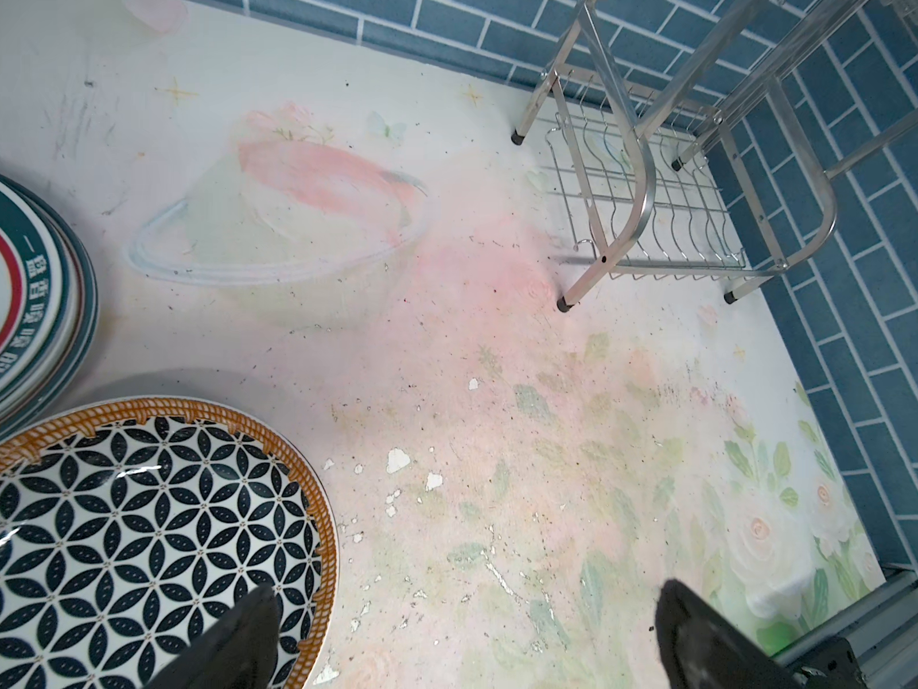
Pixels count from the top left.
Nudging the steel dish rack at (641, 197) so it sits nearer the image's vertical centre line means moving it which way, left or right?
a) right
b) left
b) left
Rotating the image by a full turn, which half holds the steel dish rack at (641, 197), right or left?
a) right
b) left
a) right
